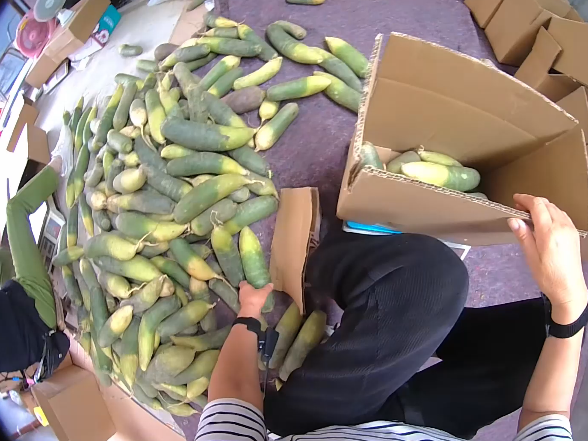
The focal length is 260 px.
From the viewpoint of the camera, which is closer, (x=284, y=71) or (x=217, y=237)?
(x=217, y=237)

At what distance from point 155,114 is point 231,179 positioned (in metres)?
0.309

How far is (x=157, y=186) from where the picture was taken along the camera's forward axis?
0.596 metres

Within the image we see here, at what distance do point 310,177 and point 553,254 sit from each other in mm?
582

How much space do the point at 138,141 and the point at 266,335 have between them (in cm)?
59.9

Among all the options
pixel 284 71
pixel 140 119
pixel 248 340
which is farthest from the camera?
pixel 284 71

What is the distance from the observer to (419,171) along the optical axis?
41.0 centimetres

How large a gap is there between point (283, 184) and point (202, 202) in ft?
0.733

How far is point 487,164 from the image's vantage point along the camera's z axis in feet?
1.419

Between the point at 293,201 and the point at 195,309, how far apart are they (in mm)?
371

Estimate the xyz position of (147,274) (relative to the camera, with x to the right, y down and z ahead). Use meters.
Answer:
(-0.376, 0.133, 0.580)

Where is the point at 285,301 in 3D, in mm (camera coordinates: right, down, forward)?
(-28, 212, 677)

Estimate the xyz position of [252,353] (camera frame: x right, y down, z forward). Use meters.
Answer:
(-0.080, 0.228, 0.413)

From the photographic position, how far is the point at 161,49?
78.8 centimetres

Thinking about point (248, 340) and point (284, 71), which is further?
point (284, 71)

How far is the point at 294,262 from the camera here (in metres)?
0.575

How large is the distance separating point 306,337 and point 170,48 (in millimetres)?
1105

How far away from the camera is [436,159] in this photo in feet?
1.576

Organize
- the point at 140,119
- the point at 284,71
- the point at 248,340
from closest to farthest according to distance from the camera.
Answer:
1. the point at 248,340
2. the point at 140,119
3. the point at 284,71

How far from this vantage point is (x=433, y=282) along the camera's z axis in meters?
0.223

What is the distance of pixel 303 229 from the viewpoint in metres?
0.535

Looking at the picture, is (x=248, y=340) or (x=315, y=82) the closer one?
(x=248, y=340)

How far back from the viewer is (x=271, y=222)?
0.698 metres
